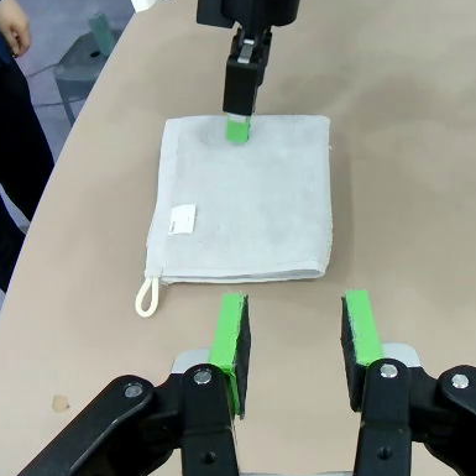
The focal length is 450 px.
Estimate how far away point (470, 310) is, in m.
0.38
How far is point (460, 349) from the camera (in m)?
0.36
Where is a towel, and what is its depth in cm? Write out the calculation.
Location: (242, 213)
Opposite edges: (153, 216), (330, 216)
Size in the image = 330 - 153 = 177 px
True size: about 17.9 cm
Depth = focal length * true size / size in the image = 450 * 17.9 / 177 = 45.5 cm
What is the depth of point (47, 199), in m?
0.47
